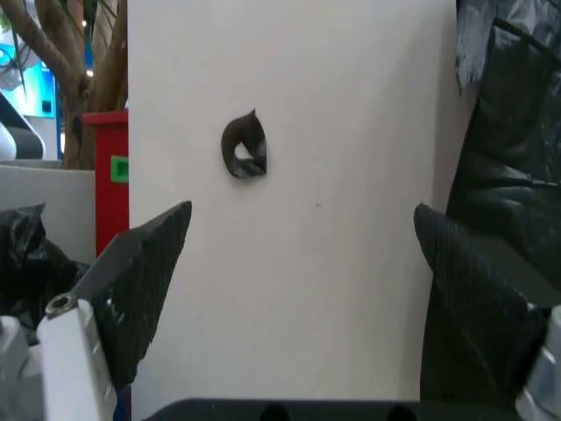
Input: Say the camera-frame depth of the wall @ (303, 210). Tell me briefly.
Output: Approximately 38.9 centimeters.
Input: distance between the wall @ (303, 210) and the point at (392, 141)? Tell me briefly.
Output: Best guess: 13.2 centimeters.
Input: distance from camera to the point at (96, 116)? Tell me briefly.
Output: Maybe 55.2 centimeters.
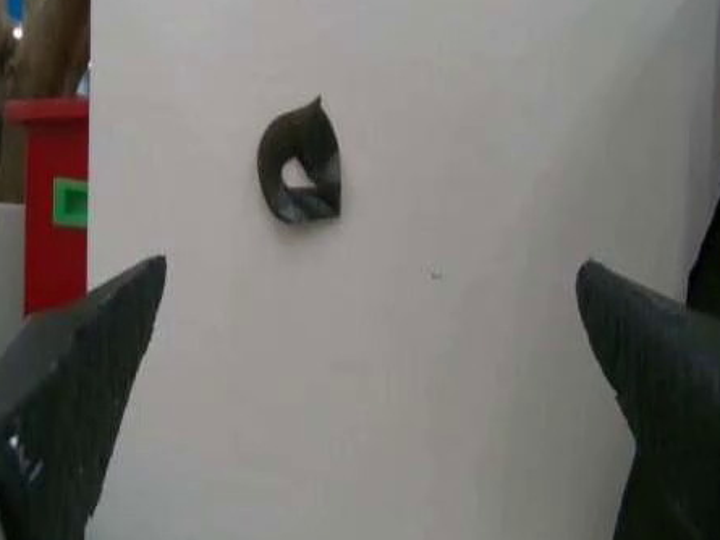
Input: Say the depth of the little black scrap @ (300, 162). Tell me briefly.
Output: Approximately 38.7 centimeters.
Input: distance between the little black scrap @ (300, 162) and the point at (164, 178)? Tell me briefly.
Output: Best guess: 10.7 centimeters.
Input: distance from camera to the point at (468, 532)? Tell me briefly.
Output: Maybe 39.6 centimeters.
